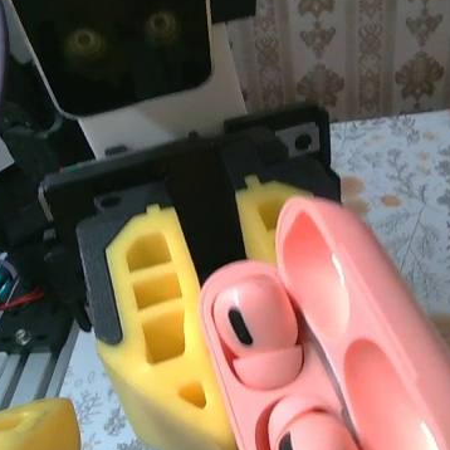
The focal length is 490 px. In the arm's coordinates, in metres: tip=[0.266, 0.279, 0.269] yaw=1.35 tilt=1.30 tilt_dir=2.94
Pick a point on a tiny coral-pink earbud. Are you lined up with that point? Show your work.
Tiny coral-pink earbud: pixel (254, 314)
Spot straight below the gripper: (255, 419)
Offset right in the picture ≈ 0.002 m
Offset up in the picture ≈ 0.010 m
Picture right, in the arm's axes = (cos(yaw), sin(yaw)) = (cos(1.35), sin(1.35)) = (0.219, 0.976)
Picture up, in the arm's axes = (-sin(yaw), cos(yaw)) = (-0.976, 0.219)
Move = offset right × picture right + offset up × picture up = 0.002 × (0.219, 0.976) + 0.010 × (-0.976, 0.219) = (-0.009, 0.004) m
Goal = tip + move = (0.266, 0.279) + (-0.009, 0.004) = (0.257, 0.283) m
Distance to move = √((-0.009)² + 0.004²) = 0.010 m
Lined up (within 0.02 m)? 0.010 < 0.02, so yes
